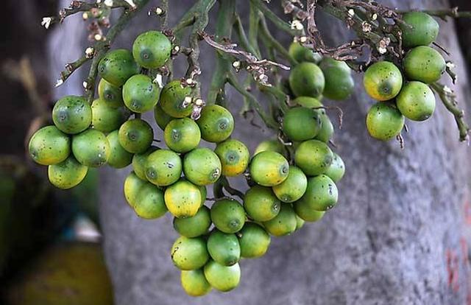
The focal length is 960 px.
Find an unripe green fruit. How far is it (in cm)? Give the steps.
Position in the image: (118, 67)
Edges: (98, 73), (135, 61)
Size in the image = √((135 − 98)² + (73 − 61)²) = 39 px
Real size ≈ 4.2 cm
Distance from the camera = focal length × real size / size in the image = 960 × 4.2 / 39 = 103.4 cm
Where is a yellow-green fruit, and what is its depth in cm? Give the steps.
Position in the image: (49, 146)
Edges: (28, 149), (70, 143)
Size in the image = √((70 − 28)² + (149 − 143)²) = 42 px
Real size ≈ 4.5 cm
Distance from the camera = focal length × real size / size in the image = 960 × 4.5 / 42 = 102.9 cm
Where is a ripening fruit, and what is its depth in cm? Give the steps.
Position in the image: (336, 79)
Edges: (329, 57), (343, 99)
Size in the image = √((343 − 329)² + (99 − 57)²) = 44 px
Real size ≈ 5.6 cm
Distance from the camera = focal length × real size / size in the image = 960 × 5.6 / 44 = 122.2 cm
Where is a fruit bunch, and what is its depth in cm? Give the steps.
Position in the image: (405, 79)
Edges: (381, 138), (430, 16)
Size in the image = √((430 − 381)² + (138 − 16)²) = 131 px
Real size ≈ 14.2 cm
Distance from the camera = focal length × real size / size in the image = 960 × 14.2 / 131 = 104.1 cm
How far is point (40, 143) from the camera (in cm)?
101.0
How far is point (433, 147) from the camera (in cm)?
143.7
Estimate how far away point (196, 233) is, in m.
1.09
